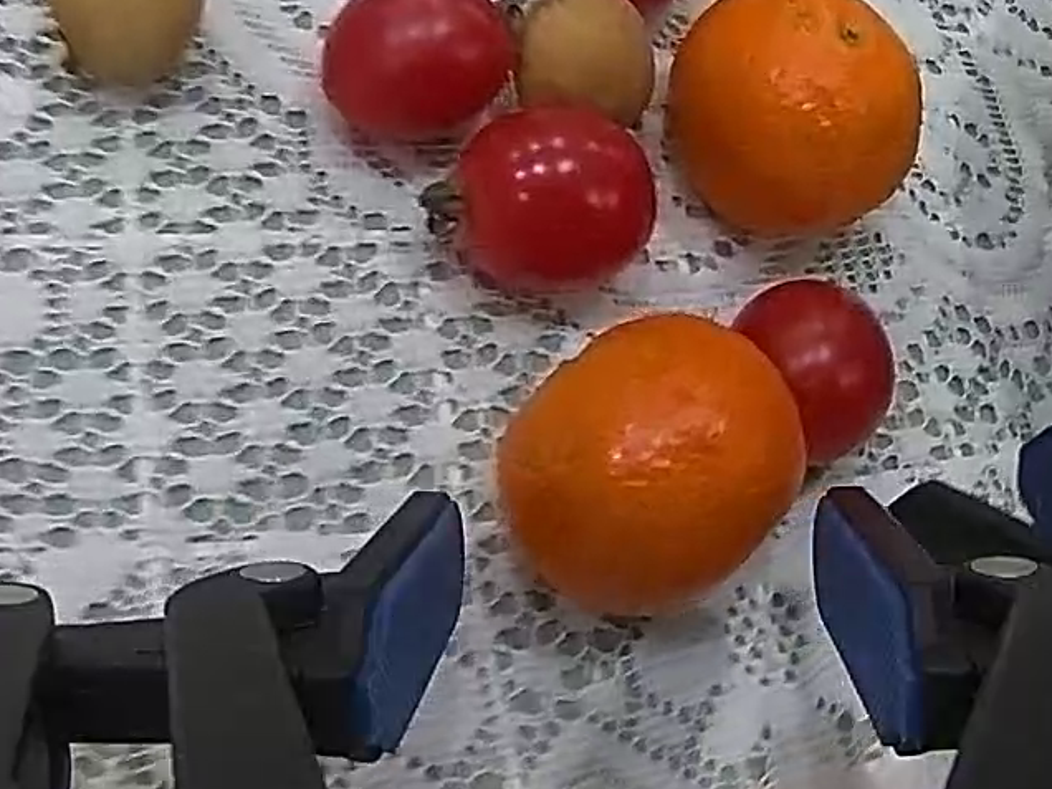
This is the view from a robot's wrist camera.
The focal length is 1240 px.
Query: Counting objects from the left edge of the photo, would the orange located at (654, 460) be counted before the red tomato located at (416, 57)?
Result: no
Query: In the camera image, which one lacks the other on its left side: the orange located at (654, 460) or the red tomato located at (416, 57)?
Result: the red tomato
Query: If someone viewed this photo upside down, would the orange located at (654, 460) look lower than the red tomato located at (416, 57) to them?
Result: no
